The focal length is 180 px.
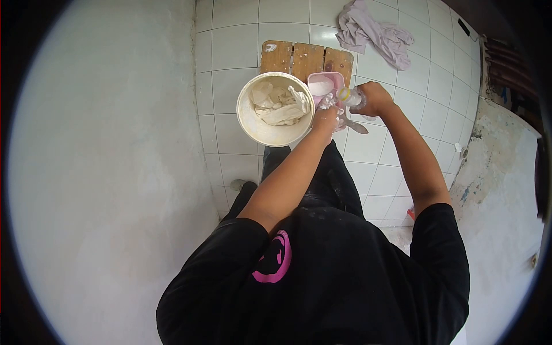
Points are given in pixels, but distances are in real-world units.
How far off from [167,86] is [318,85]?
0.752 metres

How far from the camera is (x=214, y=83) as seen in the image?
3.229ft

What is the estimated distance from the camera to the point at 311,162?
358mm

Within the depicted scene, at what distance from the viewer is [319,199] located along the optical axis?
50.4 centimetres

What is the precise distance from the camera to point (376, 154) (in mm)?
1178

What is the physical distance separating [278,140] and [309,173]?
16.5cm

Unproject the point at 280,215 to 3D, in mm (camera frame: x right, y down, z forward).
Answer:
(3, 69, 326)

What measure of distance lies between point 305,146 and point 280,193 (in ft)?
0.360

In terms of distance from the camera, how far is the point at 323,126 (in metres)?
0.359

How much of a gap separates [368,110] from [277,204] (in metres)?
0.309

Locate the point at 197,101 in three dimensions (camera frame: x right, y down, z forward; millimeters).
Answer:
(-565, -532, 1044)

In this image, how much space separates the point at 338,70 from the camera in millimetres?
471

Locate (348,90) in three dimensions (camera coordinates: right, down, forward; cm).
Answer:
(17.5, -22.0, 38.3)

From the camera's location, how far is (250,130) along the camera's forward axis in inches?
17.49

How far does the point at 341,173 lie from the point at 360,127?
22.0 centimetres

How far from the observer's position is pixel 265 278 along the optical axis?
0.182m

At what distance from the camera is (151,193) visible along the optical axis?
69.4cm
